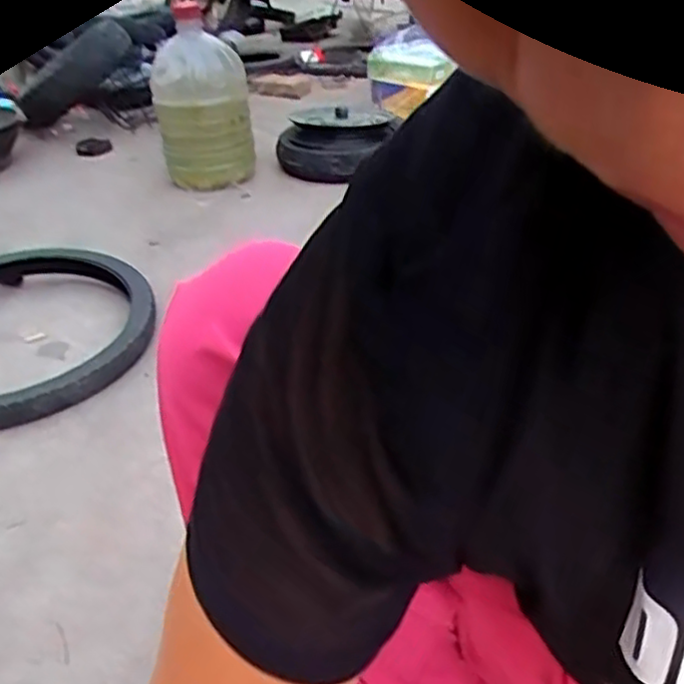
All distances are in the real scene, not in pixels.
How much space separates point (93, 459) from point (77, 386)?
0.131 meters

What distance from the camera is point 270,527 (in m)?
0.229

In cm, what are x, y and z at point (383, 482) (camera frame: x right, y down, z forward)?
(1.2, 4.1, 20.6)

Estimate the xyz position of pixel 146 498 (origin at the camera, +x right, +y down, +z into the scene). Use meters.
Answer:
(-0.263, 0.210, 0.955)

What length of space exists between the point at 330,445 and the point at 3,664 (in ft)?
2.126

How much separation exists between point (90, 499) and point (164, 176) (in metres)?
1.612

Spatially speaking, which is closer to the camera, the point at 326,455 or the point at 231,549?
the point at 326,455

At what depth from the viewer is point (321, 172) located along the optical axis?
65.39 inches

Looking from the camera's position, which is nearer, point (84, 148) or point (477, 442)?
point (477, 442)

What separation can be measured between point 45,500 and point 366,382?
828mm

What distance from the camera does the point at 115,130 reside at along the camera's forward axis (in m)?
2.344

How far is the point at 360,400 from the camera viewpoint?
19.9 centimetres

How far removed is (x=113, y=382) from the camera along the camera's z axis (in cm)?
105.5

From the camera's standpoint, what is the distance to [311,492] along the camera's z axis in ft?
0.706

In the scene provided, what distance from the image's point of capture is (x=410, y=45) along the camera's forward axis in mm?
2047

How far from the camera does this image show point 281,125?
227.6cm

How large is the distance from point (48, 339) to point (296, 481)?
43.92 inches

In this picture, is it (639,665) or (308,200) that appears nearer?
(639,665)

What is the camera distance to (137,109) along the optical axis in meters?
2.413

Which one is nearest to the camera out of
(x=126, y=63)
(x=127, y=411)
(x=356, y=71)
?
(x=127, y=411)

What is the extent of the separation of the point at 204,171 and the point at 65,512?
986 millimetres

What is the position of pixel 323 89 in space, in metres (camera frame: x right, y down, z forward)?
(-0.066, -0.908, 2.552)

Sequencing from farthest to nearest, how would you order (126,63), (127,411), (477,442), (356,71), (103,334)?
1. (356,71)
2. (126,63)
3. (103,334)
4. (127,411)
5. (477,442)
